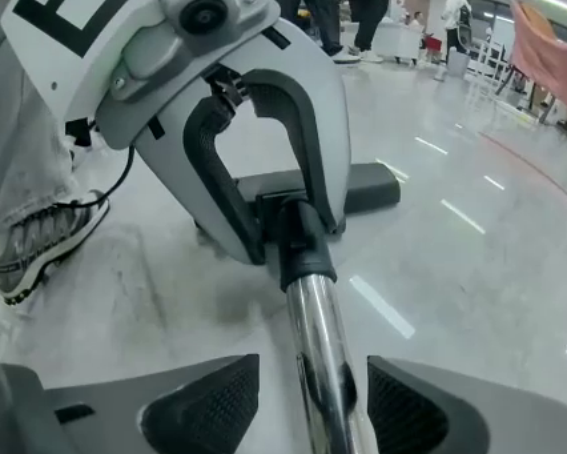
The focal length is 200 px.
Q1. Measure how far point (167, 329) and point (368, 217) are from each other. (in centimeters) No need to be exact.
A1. 26 cm

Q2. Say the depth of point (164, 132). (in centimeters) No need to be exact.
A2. 12 cm

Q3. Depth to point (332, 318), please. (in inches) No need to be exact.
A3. 4 in

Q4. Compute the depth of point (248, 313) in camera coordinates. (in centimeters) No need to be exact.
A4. 18 cm

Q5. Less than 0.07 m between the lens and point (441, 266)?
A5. No

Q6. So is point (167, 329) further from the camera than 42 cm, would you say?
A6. No

